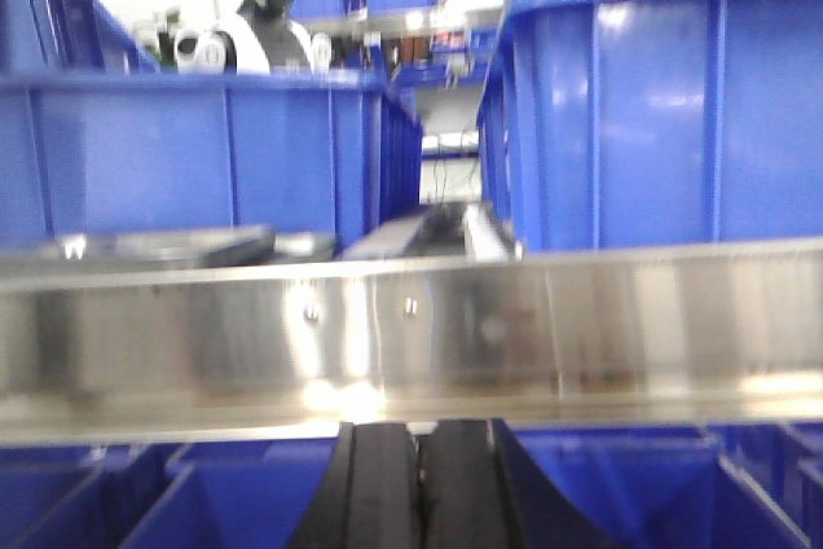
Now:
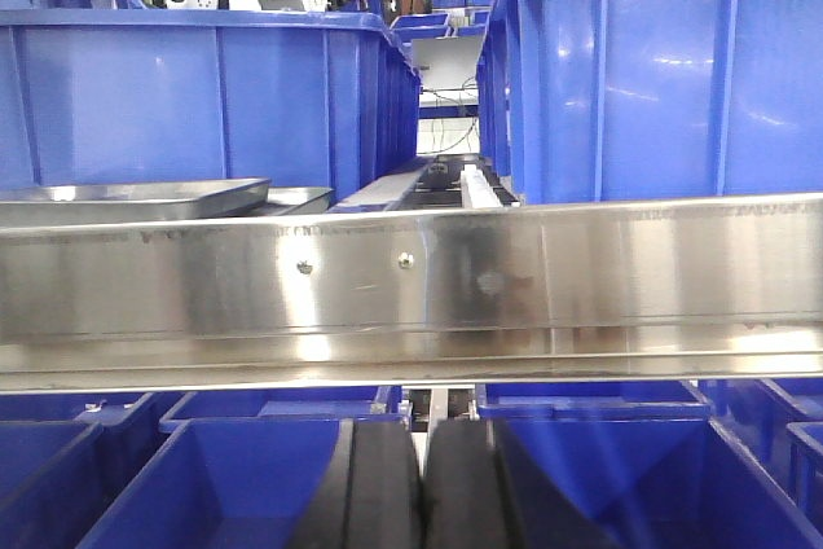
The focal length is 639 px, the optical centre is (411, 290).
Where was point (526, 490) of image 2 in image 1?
on the gripper
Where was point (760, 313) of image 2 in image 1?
[764, 351]
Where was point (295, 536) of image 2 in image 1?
on the gripper
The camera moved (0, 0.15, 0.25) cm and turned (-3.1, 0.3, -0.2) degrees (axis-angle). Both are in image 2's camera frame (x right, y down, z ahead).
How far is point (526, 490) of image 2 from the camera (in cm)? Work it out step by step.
In image 1: it moves with the camera, so can't triangulate
Depth: about 8.8 cm
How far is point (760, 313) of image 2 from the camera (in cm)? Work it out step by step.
In image 1: (764, 351)
Lens distortion: small
With the camera's turn undone = (764, 351) rotated by (3.1, -0.3, 0.2) degrees = (758, 317)
Parallax in y = 317 - 313 = 4 px, too small to triangulate
Depth: about 32.4 cm
